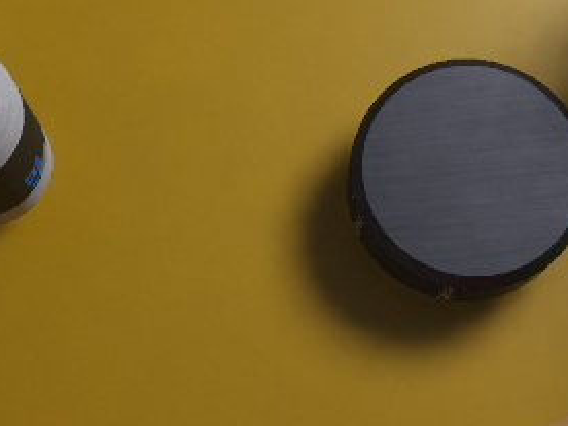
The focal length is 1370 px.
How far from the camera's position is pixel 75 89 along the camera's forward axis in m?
0.533

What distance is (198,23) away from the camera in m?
0.539

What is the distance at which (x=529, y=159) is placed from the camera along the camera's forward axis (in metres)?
0.491

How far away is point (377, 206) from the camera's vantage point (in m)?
0.488

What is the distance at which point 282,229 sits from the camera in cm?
52.1

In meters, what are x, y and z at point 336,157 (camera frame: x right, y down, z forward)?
(0.020, -0.021, 0.528)

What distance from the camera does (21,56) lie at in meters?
0.536

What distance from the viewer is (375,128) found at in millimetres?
494

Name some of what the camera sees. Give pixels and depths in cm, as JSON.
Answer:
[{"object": "can", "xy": [468, 180], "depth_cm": 49.0}]

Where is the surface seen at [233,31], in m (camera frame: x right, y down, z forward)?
(-0.020, -0.071, 0.538)

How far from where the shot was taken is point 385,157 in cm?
49.1
